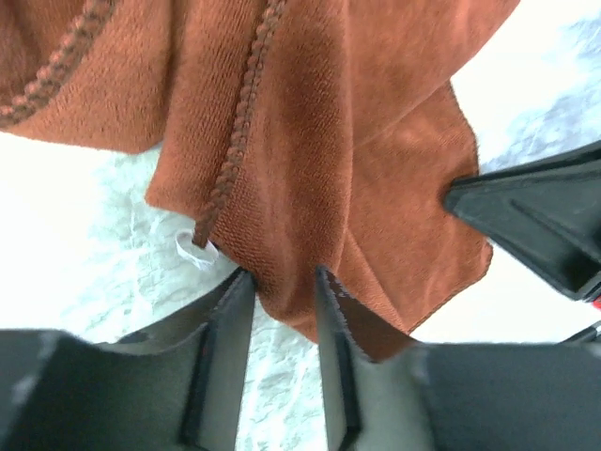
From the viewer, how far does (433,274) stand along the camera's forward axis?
235 mm

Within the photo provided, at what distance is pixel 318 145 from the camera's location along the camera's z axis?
148 mm

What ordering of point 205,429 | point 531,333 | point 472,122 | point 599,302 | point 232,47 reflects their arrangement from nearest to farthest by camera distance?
point 205,429
point 232,47
point 599,302
point 472,122
point 531,333

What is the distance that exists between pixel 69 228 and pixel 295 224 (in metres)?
0.090

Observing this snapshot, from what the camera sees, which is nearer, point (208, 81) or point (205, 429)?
point (205, 429)

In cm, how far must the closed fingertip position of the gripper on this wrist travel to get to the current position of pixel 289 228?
2.0

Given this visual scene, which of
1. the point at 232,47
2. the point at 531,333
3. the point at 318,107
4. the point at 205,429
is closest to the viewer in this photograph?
the point at 205,429

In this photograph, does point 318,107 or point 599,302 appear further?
point 599,302

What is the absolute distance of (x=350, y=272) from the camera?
0.663 feet

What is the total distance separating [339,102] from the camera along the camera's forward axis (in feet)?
0.467

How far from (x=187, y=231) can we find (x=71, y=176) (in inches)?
1.90

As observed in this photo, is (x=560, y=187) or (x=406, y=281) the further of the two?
(x=406, y=281)

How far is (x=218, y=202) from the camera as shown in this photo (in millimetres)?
136

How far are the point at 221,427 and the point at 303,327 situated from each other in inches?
3.49

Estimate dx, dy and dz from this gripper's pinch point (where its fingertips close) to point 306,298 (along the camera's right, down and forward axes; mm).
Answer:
(9, 15, 21)

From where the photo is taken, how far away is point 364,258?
8.19 inches

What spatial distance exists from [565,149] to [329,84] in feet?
0.715

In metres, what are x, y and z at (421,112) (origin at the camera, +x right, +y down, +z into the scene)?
(0.064, -0.061, 0.192)

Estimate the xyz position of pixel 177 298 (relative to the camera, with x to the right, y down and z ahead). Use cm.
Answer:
(-5.7, 3.3, 17.1)

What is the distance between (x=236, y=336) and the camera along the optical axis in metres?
0.115

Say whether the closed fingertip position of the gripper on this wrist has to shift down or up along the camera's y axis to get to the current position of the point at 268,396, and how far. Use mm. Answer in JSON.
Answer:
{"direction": "down", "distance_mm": 81}

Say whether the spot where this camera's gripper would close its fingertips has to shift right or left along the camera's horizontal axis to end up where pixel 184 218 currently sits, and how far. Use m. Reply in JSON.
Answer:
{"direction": "left", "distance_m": 0.044}

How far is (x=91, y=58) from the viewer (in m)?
0.101

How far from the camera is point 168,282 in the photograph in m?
0.167

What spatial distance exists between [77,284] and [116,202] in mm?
38

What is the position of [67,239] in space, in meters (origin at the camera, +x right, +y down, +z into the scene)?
(-0.091, 0.004, 0.143)

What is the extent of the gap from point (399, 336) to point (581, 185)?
0.481 ft
